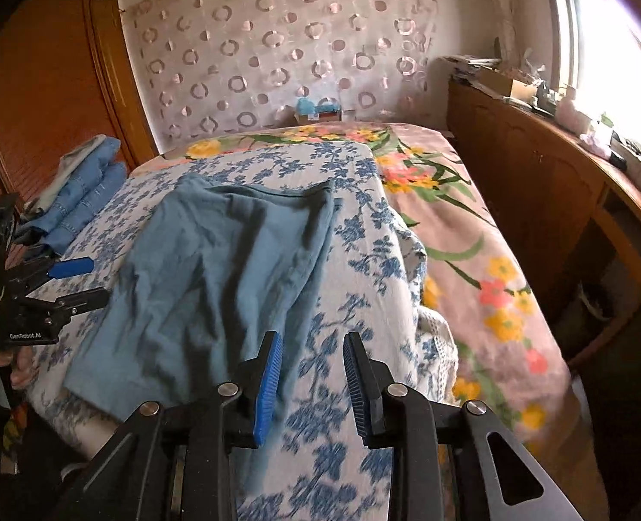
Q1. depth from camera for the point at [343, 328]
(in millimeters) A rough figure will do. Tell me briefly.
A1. Along the camera's viewing axis, the point at [343, 328] is 190 mm out.

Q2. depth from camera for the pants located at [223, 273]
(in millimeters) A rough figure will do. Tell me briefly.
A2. Along the camera's viewing axis, the pants located at [223, 273] is 224 mm out.

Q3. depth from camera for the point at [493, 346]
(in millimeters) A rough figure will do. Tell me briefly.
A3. Along the camera's viewing axis, the point at [493, 346] is 434 mm out.

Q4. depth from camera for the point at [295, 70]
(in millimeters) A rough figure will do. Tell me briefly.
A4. Along the camera's viewing axis, the point at [295, 70] is 1712 mm out.

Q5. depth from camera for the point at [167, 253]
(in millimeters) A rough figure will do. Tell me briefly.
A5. Along the camera's viewing axis, the point at [167, 253] is 250 mm out.

